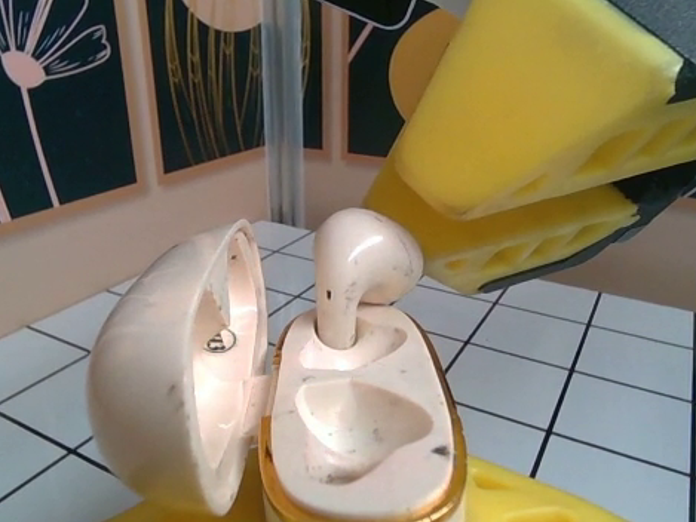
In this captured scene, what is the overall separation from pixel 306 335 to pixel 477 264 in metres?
0.044

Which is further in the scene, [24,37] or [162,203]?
[162,203]

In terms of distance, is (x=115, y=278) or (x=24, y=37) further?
(x=115, y=278)

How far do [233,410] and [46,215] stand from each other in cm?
60.1

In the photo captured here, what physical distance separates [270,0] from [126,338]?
850 millimetres

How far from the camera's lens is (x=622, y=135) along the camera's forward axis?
90 millimetres

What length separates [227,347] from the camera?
0.082 metres

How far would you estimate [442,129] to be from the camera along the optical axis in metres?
0.087

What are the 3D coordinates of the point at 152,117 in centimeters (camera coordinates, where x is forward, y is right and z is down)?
(69.1, -23.0, -16.8)

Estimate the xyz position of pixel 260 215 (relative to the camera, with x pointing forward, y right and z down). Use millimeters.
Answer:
(916, -136, -70)

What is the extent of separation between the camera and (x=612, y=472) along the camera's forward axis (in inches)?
16.27

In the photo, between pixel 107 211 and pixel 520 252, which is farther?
pixel 107 211

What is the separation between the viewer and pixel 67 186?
608mm

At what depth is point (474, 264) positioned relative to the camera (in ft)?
0.371

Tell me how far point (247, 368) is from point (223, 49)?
76.5 centimetres

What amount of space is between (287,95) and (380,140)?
156 mm

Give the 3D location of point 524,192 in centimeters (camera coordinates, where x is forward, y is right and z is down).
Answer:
(9.0, 2.7, -1.0)

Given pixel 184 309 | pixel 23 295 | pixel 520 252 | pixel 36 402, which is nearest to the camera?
pixel 184 309

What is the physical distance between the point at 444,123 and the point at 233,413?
0.166 feet

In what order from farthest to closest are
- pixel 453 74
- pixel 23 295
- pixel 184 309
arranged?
pixel 23 295 → pixel 453 74 → pixel 184 309

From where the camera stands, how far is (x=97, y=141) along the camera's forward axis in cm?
62.9

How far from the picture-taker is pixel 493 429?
1.499ft

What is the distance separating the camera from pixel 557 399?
1.620 feet
